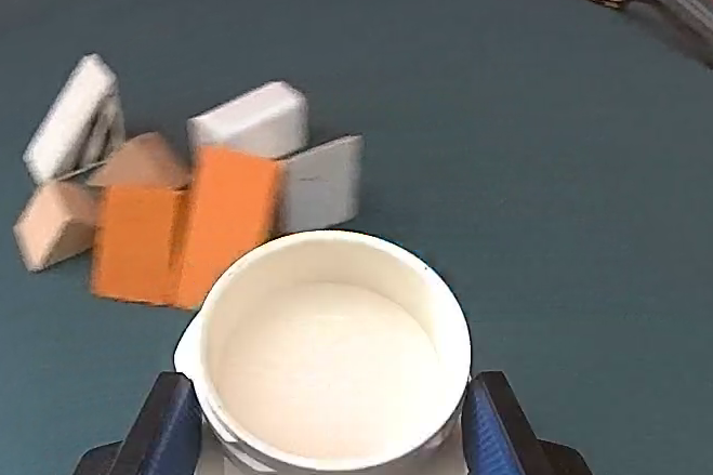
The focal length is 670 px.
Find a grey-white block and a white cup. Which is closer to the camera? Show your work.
Grey-white block: pixel (318, 183), depth ≈ 24.4 cm
White cup: pixel (324, 354), depth ≈ 12.8 cm
Comparison: 12.8 < 24.4
Answer: white cup
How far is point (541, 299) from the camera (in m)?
0.237
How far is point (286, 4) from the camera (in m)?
0.411
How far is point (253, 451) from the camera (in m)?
0.106
